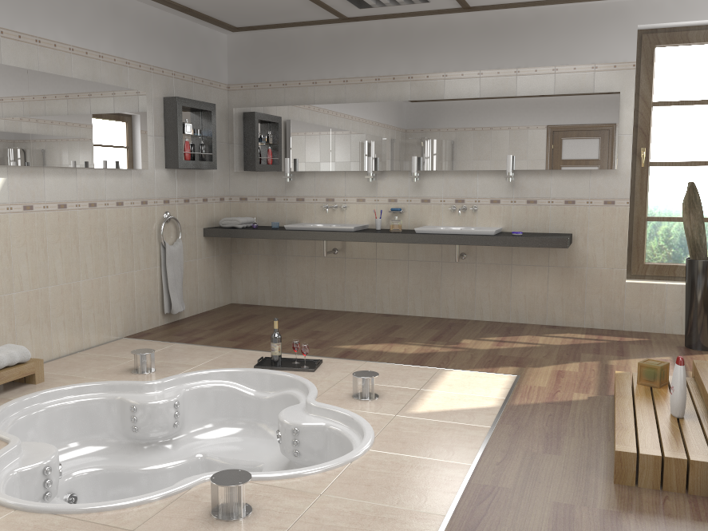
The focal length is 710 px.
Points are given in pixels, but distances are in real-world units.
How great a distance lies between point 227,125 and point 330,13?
155 cm

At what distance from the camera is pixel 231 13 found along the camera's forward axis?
5.88 m

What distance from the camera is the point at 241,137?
6713mm

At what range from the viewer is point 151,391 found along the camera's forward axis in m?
4.18

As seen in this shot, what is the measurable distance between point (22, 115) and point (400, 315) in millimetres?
3506

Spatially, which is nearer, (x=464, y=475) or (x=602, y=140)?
(x=464, y=475)

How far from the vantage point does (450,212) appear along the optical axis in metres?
6.19

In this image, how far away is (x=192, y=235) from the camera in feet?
20.8

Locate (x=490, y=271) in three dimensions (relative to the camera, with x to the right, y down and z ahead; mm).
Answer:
(1176, 48, 6126)

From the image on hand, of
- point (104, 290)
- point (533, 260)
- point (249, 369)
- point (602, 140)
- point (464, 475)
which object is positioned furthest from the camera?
point (533, 260)

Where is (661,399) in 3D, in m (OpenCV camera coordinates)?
(1.51, 0.66, 3.51)

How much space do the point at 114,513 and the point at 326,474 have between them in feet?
2.76

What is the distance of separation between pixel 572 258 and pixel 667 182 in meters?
0.95

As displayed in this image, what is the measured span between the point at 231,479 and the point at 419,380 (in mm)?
1959

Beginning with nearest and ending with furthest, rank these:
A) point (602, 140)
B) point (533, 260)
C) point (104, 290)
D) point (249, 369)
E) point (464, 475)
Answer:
1. point (464, 475)
2. point (249, 369)
3. point (104, 290)
4. point (602, 140)
5. point (533, 260)

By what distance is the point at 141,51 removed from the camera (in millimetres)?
5540

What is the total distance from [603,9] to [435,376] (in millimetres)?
3293

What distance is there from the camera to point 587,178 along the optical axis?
227 inches

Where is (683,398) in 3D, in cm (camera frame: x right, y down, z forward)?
(148, 60, 320)

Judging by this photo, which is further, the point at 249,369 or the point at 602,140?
the point at 602,140

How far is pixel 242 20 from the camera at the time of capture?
6141 mm

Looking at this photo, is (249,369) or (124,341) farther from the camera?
(124,341)

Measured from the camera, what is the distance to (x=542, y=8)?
5.75 metres
